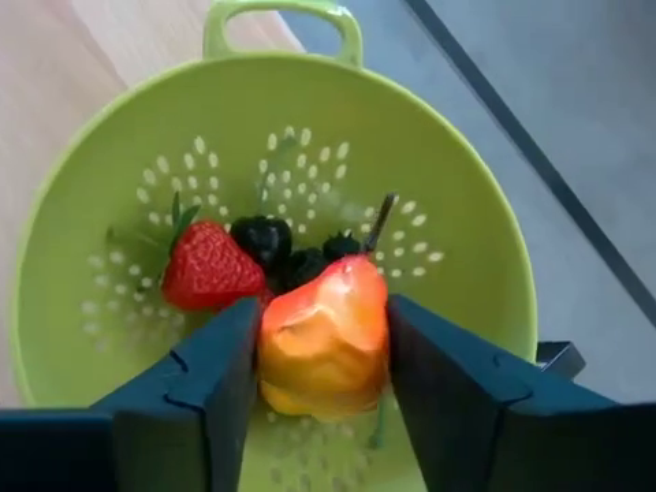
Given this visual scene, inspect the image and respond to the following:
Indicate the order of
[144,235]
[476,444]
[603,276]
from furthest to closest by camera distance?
1. [603,276]
2. [144,235]
3. [476,444]

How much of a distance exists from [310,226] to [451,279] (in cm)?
5.9

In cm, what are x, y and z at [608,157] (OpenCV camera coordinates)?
(100.5, -31.8, 169.5)

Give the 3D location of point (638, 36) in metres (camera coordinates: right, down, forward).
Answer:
(1.245, -0.845, 1.908)

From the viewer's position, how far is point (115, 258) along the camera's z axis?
138 millimetres

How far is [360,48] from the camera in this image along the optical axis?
0.487 ft

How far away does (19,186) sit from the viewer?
0.172m

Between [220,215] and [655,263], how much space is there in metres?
1.876

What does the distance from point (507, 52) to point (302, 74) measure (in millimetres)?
1784

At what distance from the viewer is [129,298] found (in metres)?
0.145

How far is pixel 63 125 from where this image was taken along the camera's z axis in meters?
0.184

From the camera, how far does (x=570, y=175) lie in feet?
5.319

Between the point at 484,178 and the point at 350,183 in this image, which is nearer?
the point at 484,178

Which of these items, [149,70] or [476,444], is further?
[149,70]

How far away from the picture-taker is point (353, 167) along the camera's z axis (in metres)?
0.173

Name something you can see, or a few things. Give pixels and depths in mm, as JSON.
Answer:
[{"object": "strawberry", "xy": [211, 264], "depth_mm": 146}, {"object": "orange-yellow fruit", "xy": [323, 340], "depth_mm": 95}, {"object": "lime-green basket", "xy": [126, 178], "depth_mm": 130}]

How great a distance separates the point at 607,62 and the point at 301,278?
210.2cm

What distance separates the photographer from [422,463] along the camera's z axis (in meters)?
0.091
